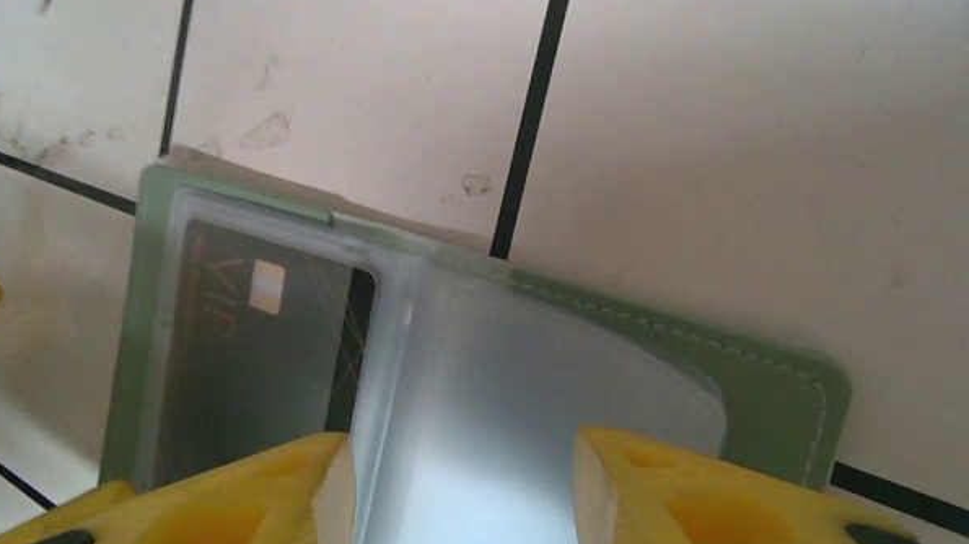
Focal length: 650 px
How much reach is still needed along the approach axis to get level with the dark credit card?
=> About 52 millimetres
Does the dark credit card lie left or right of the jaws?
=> Left
